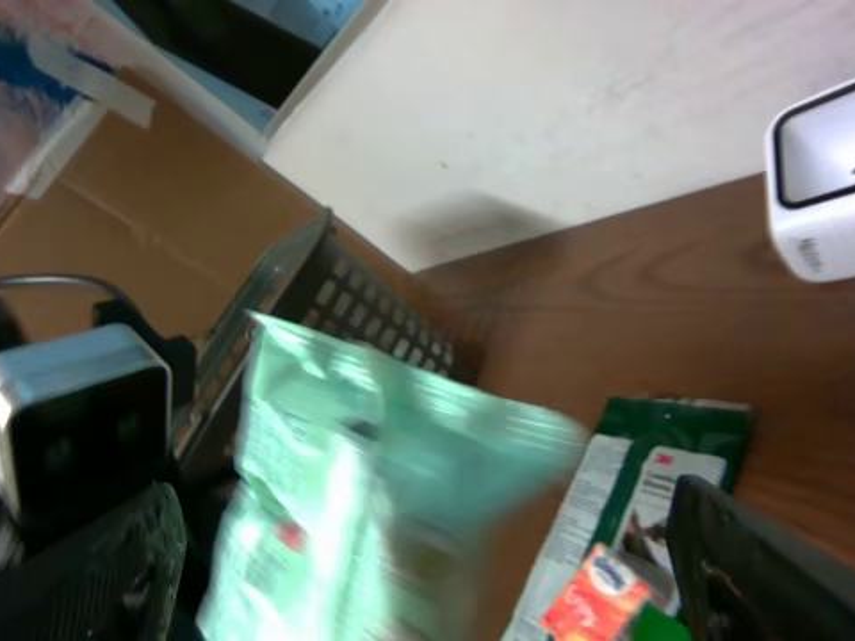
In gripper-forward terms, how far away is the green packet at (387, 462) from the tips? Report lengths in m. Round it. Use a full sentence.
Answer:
Along the gripper's pointing direction, the green packet at (387, 462) lies ahead of the fingertips by 0.02 m.
